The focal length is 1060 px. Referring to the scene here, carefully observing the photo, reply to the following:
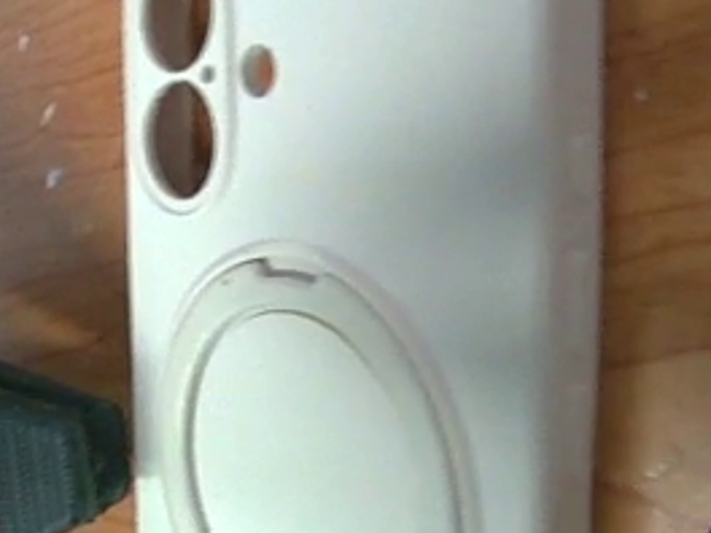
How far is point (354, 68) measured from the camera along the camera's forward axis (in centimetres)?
11.8

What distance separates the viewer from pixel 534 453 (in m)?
0.110

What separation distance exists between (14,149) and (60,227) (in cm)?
2.1

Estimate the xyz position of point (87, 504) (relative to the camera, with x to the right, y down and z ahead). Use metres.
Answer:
(-0.038, 0.034, 0.151)

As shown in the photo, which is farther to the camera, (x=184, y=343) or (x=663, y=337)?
(x=184, y=343)

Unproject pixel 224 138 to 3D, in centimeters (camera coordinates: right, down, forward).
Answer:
(-1.7, -1.7, 13.6)

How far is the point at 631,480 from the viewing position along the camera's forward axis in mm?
114

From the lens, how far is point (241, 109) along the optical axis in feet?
0.438

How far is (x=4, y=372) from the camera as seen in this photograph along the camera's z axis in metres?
0.168

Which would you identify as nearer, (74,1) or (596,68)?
(596,68)

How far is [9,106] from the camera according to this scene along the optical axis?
203 millimetres

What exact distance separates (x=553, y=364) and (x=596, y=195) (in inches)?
0.71

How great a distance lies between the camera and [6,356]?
0.703 feet

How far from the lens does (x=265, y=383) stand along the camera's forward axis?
0.135 metres

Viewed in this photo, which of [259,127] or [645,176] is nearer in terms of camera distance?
[645,176]

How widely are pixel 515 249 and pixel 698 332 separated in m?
0.020

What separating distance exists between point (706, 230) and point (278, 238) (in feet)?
0.169

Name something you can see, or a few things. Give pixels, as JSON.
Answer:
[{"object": "round ring", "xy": [316, 485]}]
